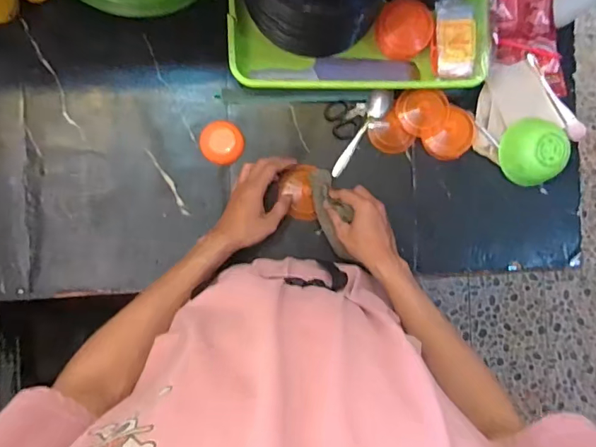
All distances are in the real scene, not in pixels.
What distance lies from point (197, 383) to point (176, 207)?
0.418 metres

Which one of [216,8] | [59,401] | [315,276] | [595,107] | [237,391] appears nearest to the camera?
[237,391]

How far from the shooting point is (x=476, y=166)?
706 mm

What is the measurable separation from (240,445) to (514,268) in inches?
24.58

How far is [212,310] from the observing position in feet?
1.348

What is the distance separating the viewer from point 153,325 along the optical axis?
1.622 ft

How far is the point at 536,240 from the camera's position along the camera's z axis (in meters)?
0.725

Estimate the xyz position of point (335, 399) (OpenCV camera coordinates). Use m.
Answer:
(0.025, 0.114, 0.279)

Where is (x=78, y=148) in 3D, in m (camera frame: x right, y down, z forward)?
(-0.328, -0.112, 0.662)

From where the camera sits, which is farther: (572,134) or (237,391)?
(572,134)

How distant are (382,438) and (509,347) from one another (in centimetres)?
149.3

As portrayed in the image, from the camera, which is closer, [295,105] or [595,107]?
[295,105]

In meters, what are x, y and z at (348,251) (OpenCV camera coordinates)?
(0.074, 0.040, 0.622)

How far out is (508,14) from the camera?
0.676 m

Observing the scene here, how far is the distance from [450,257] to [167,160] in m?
0.479

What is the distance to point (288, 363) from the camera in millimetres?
308

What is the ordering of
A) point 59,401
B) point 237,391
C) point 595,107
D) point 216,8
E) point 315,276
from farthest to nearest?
point 595,107 > point 216,8 > point 315,276 > point 59,401 > point 237,391

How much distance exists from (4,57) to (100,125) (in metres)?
0.186

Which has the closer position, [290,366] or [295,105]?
[290,366]

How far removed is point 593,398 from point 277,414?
1.755 metres

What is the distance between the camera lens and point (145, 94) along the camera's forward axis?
67.2cm

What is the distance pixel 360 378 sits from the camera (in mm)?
305

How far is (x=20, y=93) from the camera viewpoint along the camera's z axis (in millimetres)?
668
